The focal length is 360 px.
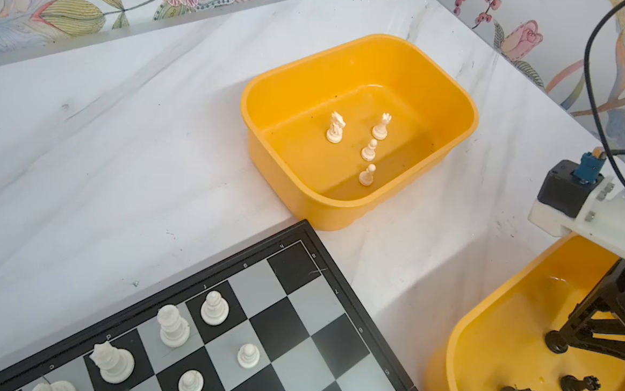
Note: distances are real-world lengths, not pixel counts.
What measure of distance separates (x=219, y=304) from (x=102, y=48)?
33.9 cm

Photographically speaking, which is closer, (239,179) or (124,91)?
(239,179)

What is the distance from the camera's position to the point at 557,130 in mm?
520

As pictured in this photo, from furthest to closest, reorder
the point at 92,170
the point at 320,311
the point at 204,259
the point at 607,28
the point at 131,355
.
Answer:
the point at 607,28 → the point at 92,170 → the point at 204,259 → the point at 320,311 → the point at 131,355

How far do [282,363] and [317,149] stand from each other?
0.220 meters

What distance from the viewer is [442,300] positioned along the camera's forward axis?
0.343 meters

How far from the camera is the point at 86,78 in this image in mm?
406

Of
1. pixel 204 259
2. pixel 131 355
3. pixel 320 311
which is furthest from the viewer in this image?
pixel 204 259

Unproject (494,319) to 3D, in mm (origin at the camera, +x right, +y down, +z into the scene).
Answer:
(175, 111, 337)

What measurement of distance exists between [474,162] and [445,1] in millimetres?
426

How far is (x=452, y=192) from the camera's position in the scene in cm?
42.0

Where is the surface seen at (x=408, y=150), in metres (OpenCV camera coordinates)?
(0.116, -0.049, 0.435)

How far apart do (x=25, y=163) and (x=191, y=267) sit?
18.1cm

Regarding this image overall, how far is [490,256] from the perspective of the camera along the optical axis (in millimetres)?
381

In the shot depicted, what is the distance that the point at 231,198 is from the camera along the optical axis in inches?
14.14

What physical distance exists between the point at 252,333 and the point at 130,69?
32.0 centimetres

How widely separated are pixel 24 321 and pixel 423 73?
449 mm

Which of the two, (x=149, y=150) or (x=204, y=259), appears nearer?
(x=204, y=259)

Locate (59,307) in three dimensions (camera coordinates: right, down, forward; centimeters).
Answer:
(-19.4, 8.1, 27.9)

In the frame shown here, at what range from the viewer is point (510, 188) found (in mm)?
441

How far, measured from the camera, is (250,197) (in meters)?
0.364

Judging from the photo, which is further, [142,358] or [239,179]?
[239,179]

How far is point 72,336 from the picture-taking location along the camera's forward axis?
0.251m
